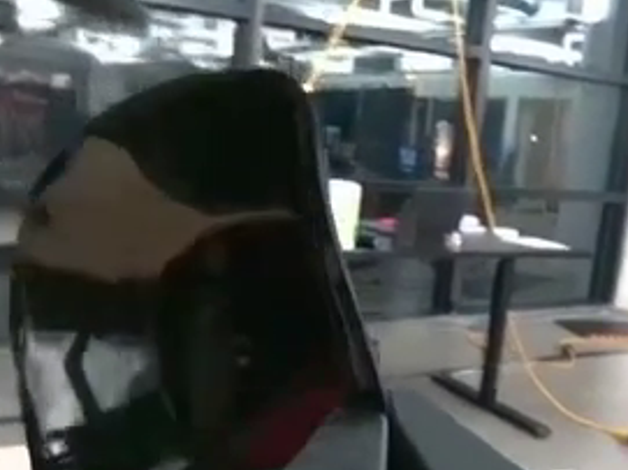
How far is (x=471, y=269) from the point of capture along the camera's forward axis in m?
4.73

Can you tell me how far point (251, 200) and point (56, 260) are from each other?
0.04 m

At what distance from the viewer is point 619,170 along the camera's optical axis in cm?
522.4

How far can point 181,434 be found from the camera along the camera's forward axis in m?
0.14

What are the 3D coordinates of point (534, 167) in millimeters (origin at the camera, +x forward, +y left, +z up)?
(4953, -1445, 436)

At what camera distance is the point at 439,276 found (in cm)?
463.8

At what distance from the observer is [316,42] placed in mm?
4087

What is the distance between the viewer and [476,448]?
8.1cm

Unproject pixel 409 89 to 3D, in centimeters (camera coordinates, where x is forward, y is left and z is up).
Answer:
(433.5, -54.1, 82.5)

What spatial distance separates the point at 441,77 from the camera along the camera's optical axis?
4.39 m

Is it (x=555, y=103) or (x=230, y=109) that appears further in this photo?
(x=555, y=103)

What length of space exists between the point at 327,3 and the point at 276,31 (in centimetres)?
32.4

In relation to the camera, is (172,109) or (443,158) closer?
(172,109)

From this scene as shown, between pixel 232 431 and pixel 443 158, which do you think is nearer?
pixel 232 431

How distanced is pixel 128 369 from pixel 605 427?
11.288 ft

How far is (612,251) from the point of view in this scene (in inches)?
207.83

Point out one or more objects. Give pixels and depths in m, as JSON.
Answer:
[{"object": "glossy rounded plate", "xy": [181, 322], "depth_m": 0.140}]

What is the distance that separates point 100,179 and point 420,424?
0.264 feet
